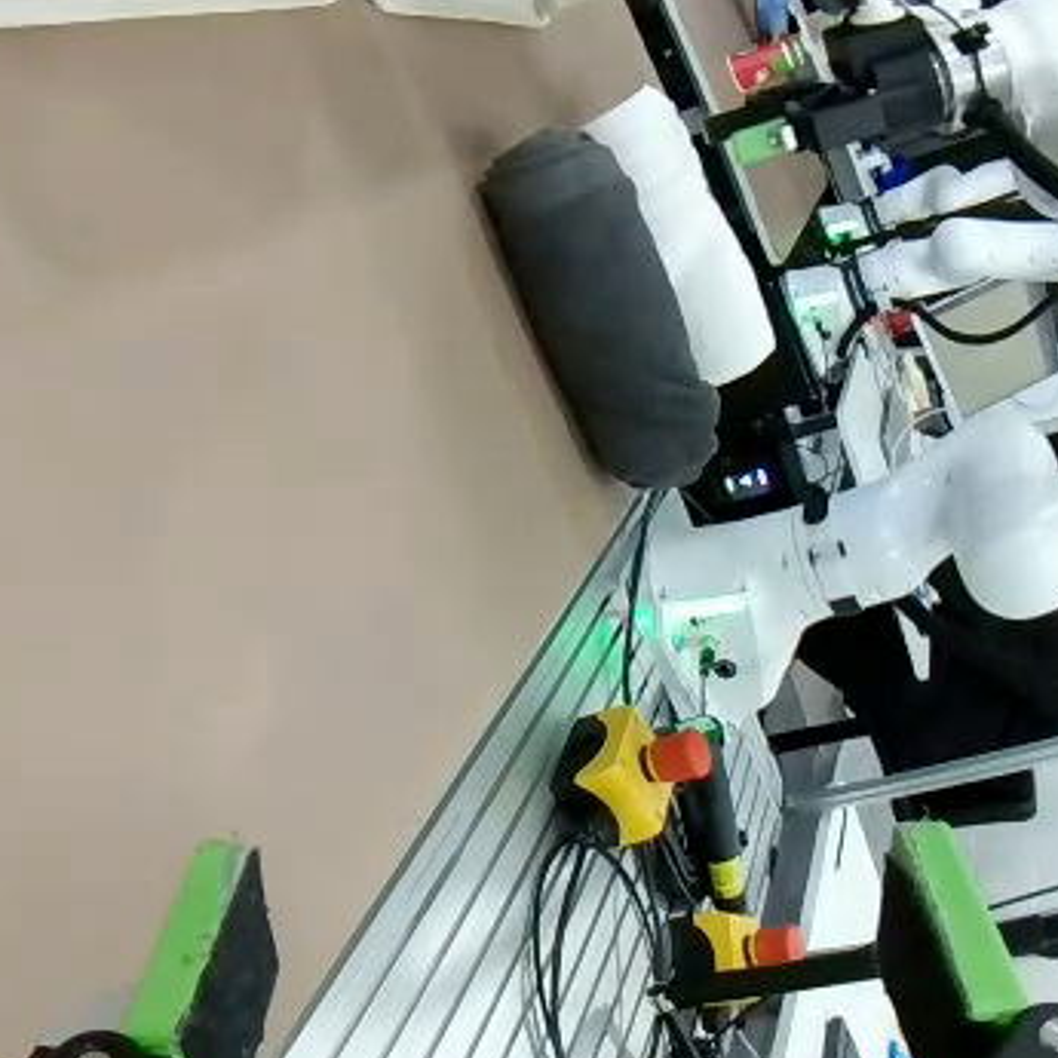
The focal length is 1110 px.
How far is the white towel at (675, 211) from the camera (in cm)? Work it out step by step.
Real size ≈ 20.7 cm
Edges: (625, 103), (749, 370)
Size in pixels = sqrt((749 - 625)^2 + (370 - 103)^2) = 294 px
Distance from the camera = focal length * real size / size in pixels = 1110 * 20.7 / 294 = 78.2 cm
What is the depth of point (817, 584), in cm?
99.1
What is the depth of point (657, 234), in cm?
73.7
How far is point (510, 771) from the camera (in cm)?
76.1
